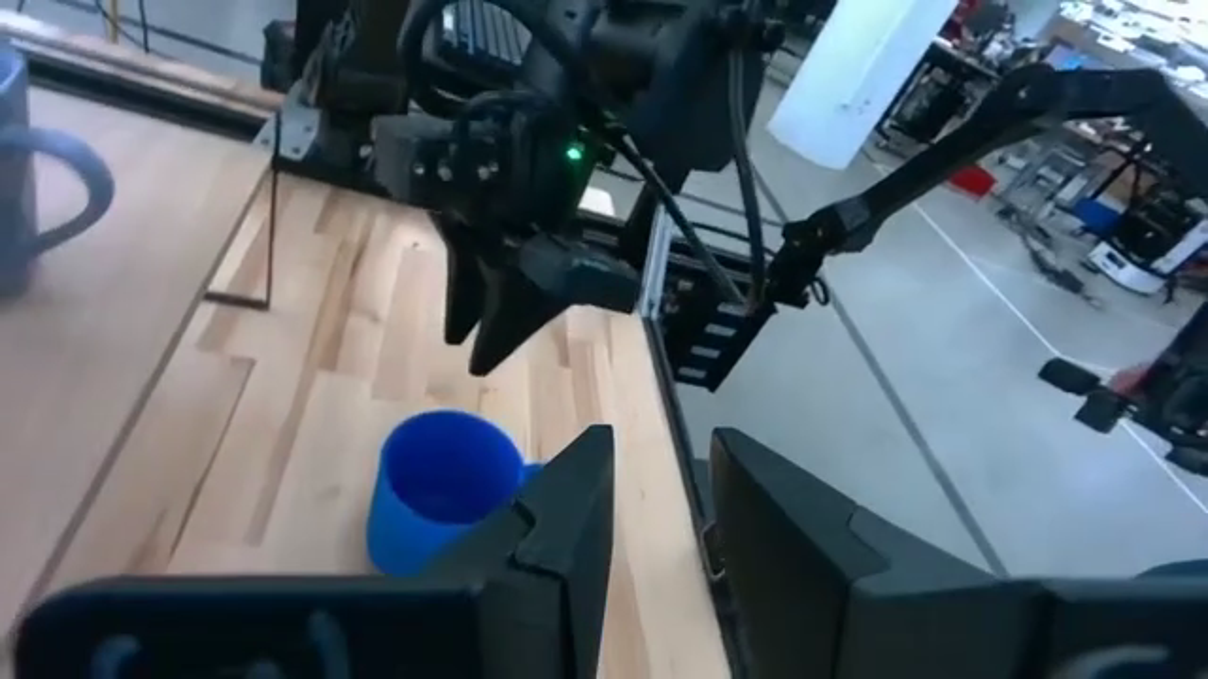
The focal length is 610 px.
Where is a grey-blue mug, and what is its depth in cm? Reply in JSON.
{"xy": [99, 185], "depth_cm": 27.2}
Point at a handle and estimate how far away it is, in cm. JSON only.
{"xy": [51, 142], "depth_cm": 24.6}
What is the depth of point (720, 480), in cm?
9.8
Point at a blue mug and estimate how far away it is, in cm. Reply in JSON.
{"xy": [455, 470], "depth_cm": 41.4}
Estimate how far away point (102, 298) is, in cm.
28.8
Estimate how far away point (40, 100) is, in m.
0.373
